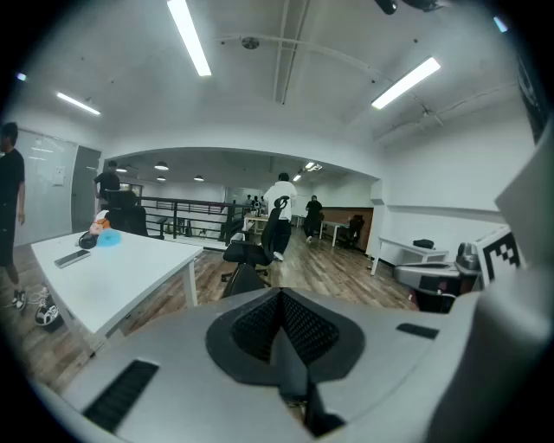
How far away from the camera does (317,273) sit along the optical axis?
224.1cm

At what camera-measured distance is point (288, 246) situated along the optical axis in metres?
3.97

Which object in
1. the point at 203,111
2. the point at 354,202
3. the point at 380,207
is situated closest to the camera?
the point at 203,111

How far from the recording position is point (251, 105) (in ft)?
8.26

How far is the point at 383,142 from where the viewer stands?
2.86 m

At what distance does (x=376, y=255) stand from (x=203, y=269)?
325.1 cm

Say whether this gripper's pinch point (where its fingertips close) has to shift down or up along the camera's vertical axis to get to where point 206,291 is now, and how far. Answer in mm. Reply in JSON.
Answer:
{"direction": "down", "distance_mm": 763}

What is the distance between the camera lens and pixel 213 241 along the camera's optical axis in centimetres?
309.7

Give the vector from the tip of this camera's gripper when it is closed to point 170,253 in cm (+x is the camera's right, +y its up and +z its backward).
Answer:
(-55.6, -9.1, -43.1)

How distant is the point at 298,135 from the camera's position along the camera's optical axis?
272.4cm

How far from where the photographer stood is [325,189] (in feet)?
21.56

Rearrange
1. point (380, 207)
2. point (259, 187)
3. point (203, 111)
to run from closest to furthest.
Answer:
point (203, 111), point (380, 207), point (259, 187)

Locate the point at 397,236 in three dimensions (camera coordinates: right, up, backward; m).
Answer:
(3.128, -0.322, -2.742)

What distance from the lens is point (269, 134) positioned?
2.69 meters

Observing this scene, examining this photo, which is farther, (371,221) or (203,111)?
(371,221)

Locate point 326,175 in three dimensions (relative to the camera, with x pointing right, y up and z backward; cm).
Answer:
(250.7, 258.7, -639.5)

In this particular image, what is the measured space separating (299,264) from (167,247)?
2.38 metres

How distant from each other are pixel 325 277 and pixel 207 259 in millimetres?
2196

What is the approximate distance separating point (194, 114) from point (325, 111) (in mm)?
3353

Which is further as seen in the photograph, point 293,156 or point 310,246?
point 310,246

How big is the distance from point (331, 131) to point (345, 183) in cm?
288.2

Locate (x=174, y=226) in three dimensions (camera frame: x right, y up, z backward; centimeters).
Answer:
(-267.1, -4.7, -282.9)

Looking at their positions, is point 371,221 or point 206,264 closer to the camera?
point 206,264

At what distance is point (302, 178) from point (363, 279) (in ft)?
18.13

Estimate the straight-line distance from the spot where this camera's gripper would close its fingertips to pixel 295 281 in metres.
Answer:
2.00

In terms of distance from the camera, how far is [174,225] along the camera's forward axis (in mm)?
2829

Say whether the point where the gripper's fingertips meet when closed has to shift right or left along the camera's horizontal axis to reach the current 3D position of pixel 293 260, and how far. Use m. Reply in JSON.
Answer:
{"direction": "right", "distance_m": 0.326}
